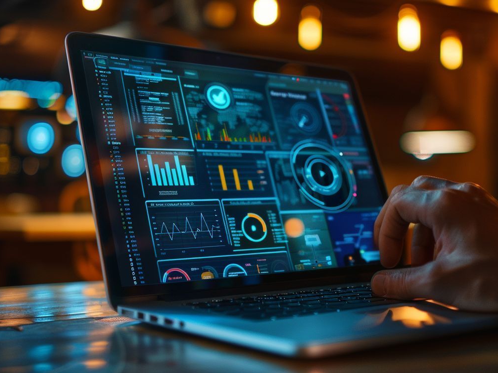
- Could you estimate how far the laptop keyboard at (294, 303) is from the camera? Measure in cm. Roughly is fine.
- 91cm
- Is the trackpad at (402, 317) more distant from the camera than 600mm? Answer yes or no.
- yes
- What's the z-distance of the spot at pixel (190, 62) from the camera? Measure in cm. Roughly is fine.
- 109cm
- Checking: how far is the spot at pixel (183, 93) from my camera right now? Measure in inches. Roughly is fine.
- 42in
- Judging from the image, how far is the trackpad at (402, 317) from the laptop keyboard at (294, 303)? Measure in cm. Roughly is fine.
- 13cm
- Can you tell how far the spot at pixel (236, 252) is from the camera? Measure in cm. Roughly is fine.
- 104cm
